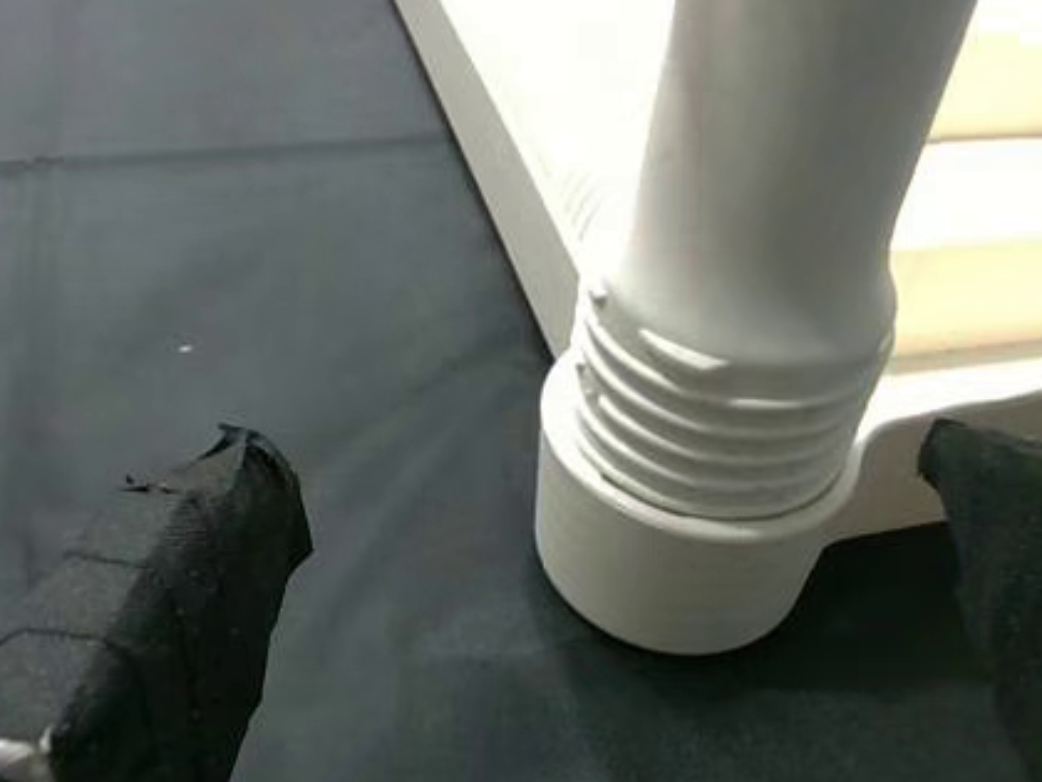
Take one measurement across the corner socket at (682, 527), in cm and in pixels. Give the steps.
Physical size ≈ 4.7 cm
Edges: (537, 490), (813, 562)
Size in pixels = √((813 − 537)² + (562 − 490)²) = 285 px
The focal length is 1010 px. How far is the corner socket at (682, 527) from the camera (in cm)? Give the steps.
Distance = focal length × physical size / size in pixels = 1010 × 4.7 / 285 = 16.7 cm
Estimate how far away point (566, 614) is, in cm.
17.8
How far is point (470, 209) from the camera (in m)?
0.281
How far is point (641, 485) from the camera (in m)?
0.151
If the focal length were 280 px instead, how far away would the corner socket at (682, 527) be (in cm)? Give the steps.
Distance = focal length × physical size / size in pixels = 280 × 4.7 / 285 = 4.6 cm
